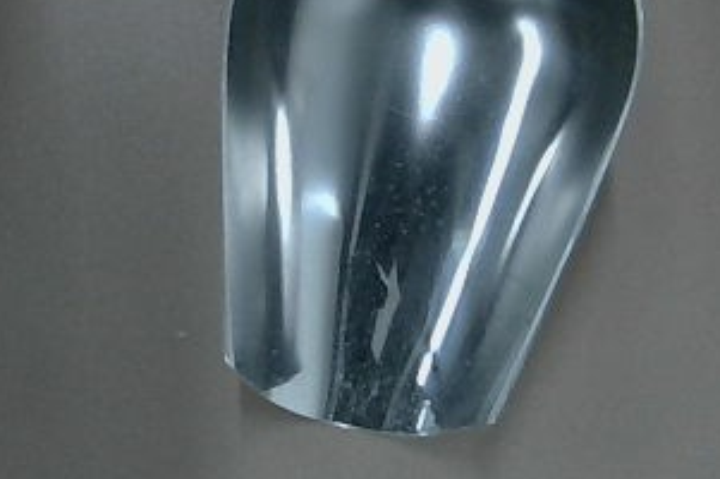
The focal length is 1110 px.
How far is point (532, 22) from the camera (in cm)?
26.6
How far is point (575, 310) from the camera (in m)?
0.298
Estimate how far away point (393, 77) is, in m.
0.270
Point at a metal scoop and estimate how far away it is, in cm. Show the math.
Pixel: (434, 51)
Endpoints: (231, 32), (634, 73)
Apparent size = sqrt((634 - 231)**2 + (73 - 32)**2) = 405 px
Real size ~ 9.7 cm
Depth = focal length * real size / apparent size = 1110 * 9.7 / 405 = 26.6 cm
